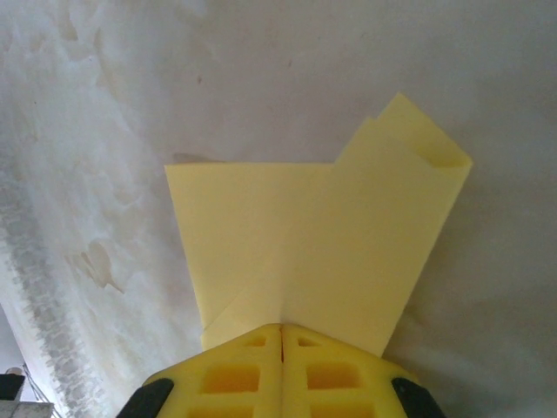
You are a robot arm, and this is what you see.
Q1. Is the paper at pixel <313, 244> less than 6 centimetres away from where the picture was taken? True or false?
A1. false

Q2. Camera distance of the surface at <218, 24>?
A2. approximately 7.5 centimetres

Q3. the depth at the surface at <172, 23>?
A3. approximately 8.5 centimetres

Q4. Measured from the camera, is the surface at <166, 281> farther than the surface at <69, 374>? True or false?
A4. false

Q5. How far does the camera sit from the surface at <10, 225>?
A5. approximately 29.8 centimetres

